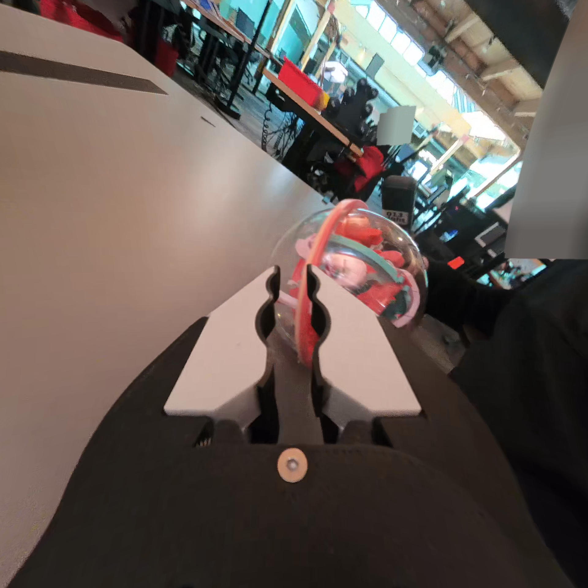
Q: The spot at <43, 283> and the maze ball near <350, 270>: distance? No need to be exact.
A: about 22 centimeters
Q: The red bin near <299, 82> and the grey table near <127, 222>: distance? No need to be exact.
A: about 169 centimeters
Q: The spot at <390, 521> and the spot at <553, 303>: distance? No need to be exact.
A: about 35 centimeters
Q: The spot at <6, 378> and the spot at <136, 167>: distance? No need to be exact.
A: about 29 centimeters
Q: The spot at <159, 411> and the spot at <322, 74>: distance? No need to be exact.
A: about 391 centimeters
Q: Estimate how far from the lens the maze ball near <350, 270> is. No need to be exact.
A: about 19 centimeters
